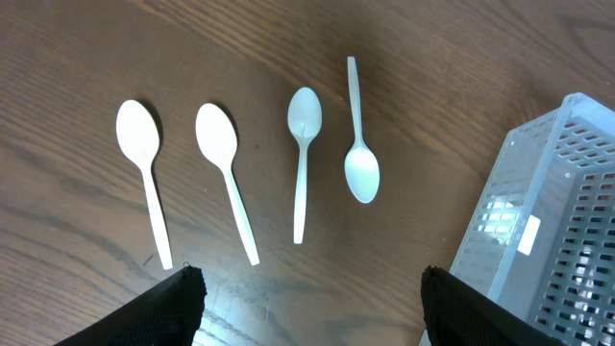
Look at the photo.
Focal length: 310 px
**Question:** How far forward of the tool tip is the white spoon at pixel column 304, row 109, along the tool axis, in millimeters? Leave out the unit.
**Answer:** 267

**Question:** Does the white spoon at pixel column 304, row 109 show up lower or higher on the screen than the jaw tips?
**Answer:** higher

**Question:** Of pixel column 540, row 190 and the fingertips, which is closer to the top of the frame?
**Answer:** pixel column 540, row 190

